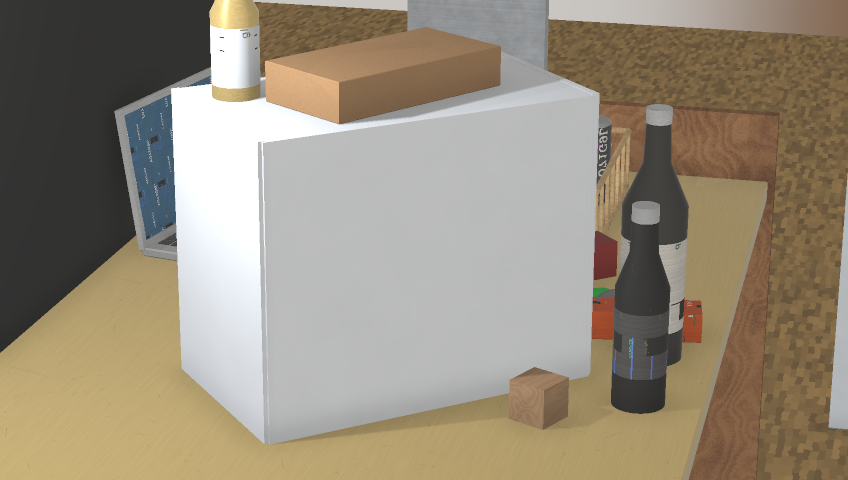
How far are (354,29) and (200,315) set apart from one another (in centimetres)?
461.5

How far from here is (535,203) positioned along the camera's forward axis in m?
2.248

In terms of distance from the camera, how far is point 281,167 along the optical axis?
6.839ft

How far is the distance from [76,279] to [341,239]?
1.960ft

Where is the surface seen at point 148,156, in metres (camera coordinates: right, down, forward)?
(-0.367, -0.111, 2.739)

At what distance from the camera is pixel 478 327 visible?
2261 millimetres

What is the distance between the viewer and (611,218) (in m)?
2.863

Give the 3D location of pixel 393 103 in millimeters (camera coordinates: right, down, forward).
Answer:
(-32, -144, 2175)

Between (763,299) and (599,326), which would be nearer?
(599,326)

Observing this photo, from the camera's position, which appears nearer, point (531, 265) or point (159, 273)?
point (531, 265)

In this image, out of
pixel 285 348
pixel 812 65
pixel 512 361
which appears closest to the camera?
pixel 285 348

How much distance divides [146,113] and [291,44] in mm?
3928

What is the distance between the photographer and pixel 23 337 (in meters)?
2.459

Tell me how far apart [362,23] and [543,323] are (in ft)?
15.427

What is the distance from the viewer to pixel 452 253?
2215 mm

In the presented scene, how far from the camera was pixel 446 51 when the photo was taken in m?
2.240

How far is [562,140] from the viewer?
224.1cm
